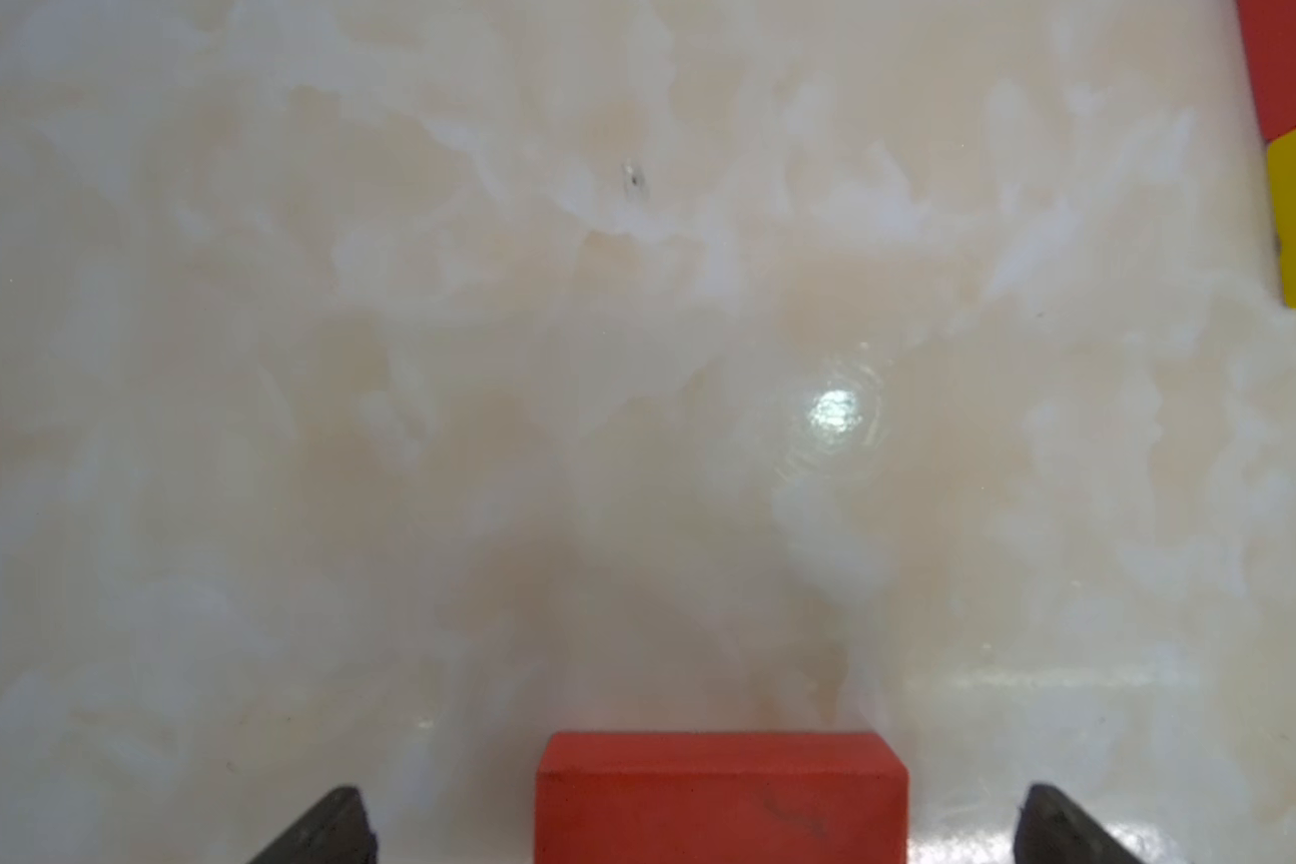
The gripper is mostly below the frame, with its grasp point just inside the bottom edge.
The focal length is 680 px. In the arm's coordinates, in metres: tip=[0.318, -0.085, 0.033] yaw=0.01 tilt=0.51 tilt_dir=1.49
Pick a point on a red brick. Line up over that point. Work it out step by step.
Red brick: pixel (718, 849)
Where the gripper would land: (695, 791)
Offset right in the image ~ 0.004 m
Offset up in the image ~ -0.008 m
Image right, in the arm's axes = (cos(yaw), sin(yaw)) = (cos(0.01), sin(0.01)) = (1.000, 0.010)
Image up, in the arm's axes = (-sin(yaw), cos(yaw)) = (-0.010, 1.000)
Move = offset right * image right + offset up * image up = 0.004 * (1.000, 0.010) + (-0.008) * (-0.010, 1.000) = (0.004, -0.008) m
New position = tip + move = (0.318, -0.085) + (0.004, -0.008) = (0.322, -0.093) m
Length of the move = sqrt(0.004**2 + (-0.008)**2) = 0.009 m
Lined up before the move (within 0.02 m)? 0.009 < 0.02, so yes
